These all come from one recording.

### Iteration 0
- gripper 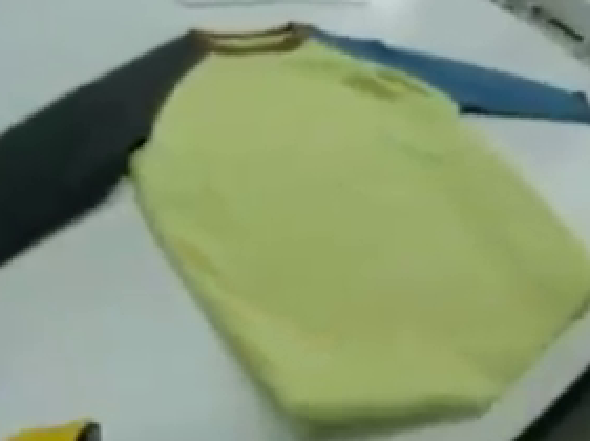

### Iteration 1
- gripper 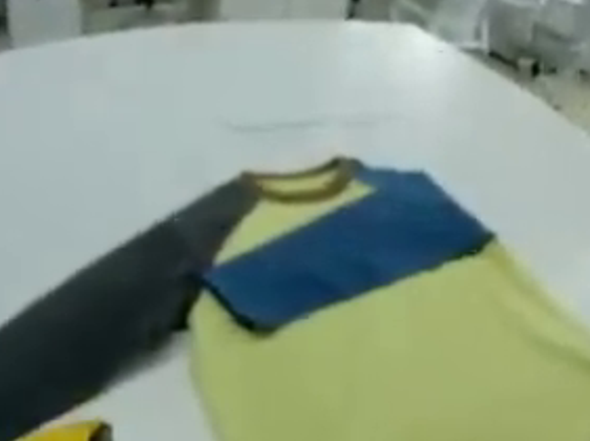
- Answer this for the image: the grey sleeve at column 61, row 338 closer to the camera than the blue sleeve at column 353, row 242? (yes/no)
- Yes
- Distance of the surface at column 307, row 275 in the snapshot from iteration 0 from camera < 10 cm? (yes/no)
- No
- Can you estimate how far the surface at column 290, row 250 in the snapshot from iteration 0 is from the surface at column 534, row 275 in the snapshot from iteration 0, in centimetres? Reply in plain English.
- Around 17.5 cm, point to point.
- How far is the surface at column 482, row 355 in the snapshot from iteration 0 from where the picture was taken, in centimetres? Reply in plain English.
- Somewhere near 23.4 cm.
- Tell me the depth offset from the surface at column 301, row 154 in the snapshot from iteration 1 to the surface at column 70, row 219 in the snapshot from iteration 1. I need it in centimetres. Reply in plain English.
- About -14.0 cm.
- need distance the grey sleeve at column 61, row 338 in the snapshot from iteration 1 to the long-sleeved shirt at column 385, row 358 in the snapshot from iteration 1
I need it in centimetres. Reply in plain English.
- That's roughly 27.2 cm.
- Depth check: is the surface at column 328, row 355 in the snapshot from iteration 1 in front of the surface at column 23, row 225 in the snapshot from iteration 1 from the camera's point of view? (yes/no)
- Yes
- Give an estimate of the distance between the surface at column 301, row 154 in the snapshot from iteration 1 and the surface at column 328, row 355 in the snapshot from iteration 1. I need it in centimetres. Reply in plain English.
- About 31.1 cm, straight-line.
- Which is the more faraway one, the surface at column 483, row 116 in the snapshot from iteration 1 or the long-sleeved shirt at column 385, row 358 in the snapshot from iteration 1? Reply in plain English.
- I think the surface at column 483, row 116 in the snapshot from iteration 1.
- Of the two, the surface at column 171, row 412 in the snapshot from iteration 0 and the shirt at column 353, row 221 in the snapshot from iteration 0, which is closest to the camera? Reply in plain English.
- Going with the surface at column 171, row 412 in the snapshot from iteration 0.
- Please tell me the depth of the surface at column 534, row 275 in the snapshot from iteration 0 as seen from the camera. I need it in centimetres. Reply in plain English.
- Close to 28.4 cm.
